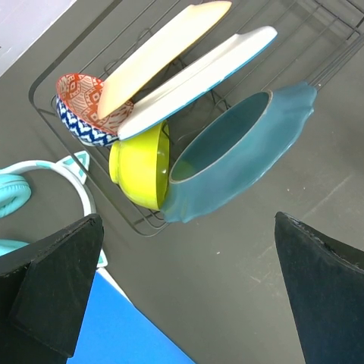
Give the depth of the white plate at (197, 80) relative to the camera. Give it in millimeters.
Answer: 251 mm
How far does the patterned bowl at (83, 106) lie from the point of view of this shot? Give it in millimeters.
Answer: 382 mm
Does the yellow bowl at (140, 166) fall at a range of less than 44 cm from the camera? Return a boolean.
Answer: true
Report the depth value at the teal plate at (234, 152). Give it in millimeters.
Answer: 253 mm
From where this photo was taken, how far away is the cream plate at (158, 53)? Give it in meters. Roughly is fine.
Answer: 0.27 m
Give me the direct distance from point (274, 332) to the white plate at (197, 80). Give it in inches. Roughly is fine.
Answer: 13 in
